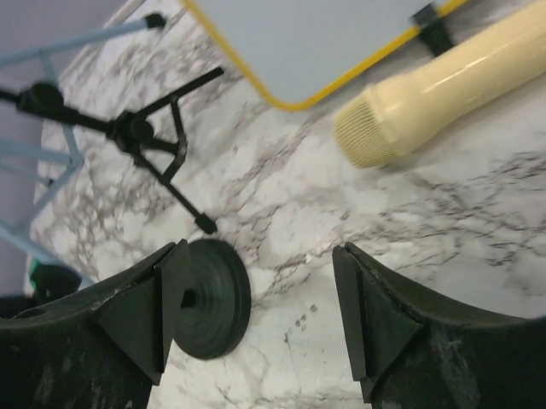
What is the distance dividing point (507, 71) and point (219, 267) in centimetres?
24.2

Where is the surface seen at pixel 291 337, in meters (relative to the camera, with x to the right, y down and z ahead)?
(0.012, 0.101, 0.257)

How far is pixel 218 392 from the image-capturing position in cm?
29.9

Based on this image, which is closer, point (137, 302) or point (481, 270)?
point (137, 302)

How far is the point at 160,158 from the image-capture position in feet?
1.352

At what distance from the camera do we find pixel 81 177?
22.51 inches

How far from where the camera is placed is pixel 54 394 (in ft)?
0.212

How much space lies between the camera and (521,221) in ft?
0.571

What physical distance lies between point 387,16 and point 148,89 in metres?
0.359

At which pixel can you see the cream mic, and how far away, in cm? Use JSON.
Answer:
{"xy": [426, 94], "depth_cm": 17.3}

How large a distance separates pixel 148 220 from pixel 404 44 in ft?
1.097

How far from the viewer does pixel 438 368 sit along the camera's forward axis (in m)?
0.057

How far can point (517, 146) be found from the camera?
179mm

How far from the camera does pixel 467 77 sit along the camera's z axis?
165 mm

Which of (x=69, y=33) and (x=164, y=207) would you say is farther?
(x=69, y=33)

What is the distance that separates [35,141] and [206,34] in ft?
2.094

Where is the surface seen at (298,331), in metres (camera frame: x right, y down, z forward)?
(0.017, 0.095, 0.254)

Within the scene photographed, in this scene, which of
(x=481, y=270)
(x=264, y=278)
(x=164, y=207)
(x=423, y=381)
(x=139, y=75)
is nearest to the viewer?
(x=423, y=381)
